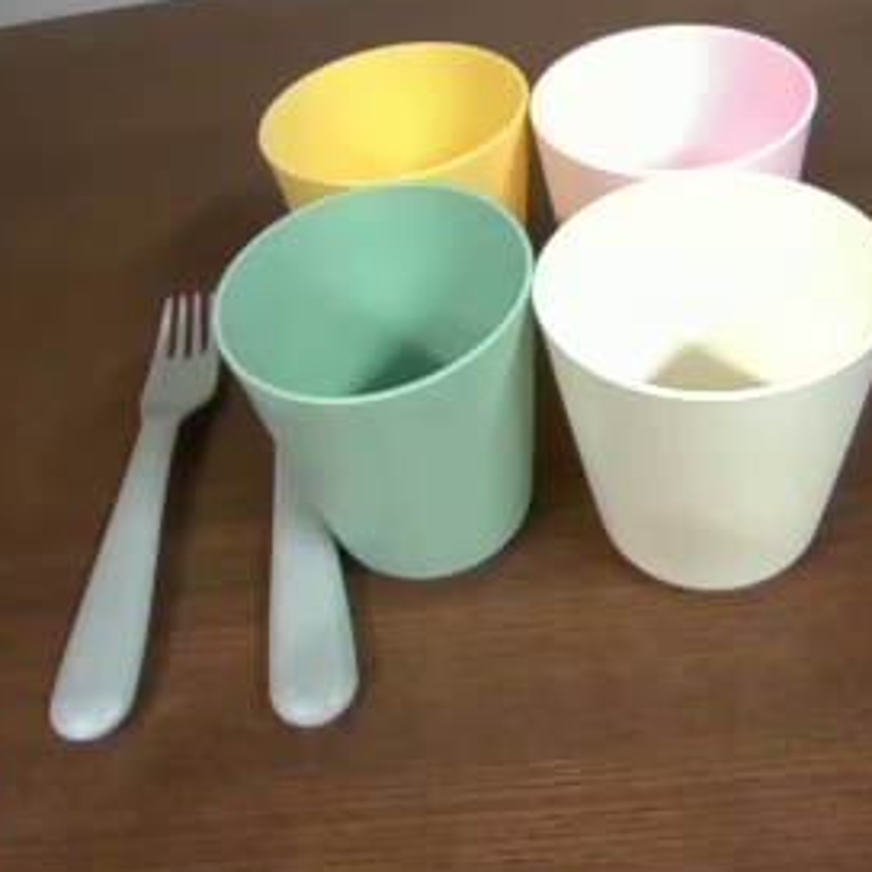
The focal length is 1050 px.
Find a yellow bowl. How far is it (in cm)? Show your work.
Location: (408, 110)
Opposite edges: (264, 117), (523, 135)
Size in pixels = √((523 - 264)² + (135 - 117)²) = 260 px
True size ≈ 7.9 cm
Distance from the camera = focal length × true size / size in pixels = 1050 × 7.9 / 260 = 31.9 cm
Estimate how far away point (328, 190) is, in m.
0.289
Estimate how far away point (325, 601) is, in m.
0.274
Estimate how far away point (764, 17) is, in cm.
47.8
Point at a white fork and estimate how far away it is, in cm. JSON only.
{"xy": [110, 629], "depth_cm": 27.5}
